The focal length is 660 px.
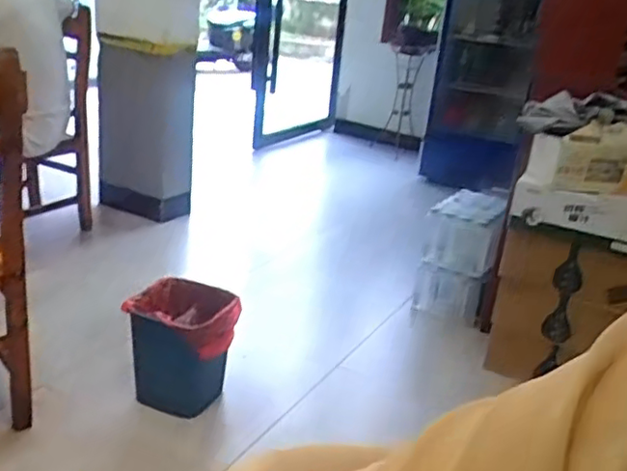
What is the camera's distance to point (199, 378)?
1664 millimetres

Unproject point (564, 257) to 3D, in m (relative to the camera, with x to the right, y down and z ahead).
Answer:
(0.712, 0.062, 1.867)

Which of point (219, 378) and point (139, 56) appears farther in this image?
point (139, 56)

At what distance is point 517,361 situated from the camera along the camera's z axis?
6.502ft

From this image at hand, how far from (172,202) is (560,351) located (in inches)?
66.66

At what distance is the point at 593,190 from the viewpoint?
5.957 ft

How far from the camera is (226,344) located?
1.68 metres

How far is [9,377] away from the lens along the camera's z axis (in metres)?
1.55

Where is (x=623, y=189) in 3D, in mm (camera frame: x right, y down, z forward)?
(855, -126, 1817)

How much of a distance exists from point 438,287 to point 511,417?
2023 millimetres

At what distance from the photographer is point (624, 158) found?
1.78 metres

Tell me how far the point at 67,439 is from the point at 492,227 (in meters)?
1.52

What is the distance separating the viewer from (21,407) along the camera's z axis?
5.211 feet

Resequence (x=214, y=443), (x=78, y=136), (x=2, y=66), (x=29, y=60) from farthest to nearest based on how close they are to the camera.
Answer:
1. (x=78, y=136)
2. (x=29, y=60)
3. (x=214, y=443)
4. (x=2, y=66)

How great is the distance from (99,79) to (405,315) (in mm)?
1556

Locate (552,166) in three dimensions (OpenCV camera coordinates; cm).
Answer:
(66.6, -19.2, 183.8)

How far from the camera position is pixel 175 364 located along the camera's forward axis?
5.368 ft

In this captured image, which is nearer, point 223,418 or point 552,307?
point 223,418

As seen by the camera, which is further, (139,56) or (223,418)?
(139,56)

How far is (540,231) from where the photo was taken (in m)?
1.87

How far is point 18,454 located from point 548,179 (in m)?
1.54

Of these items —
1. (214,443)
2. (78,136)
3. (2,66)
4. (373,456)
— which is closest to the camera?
(373,456)

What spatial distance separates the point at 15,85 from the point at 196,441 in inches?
36.57
